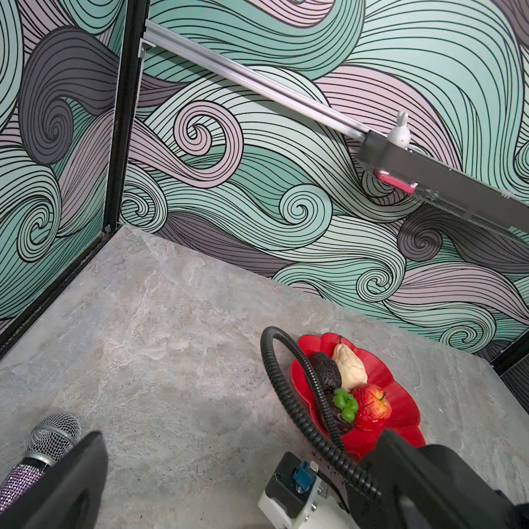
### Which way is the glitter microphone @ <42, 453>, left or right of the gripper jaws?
Left.

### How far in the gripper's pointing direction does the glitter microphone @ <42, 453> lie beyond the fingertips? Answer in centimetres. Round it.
13 centimetres.

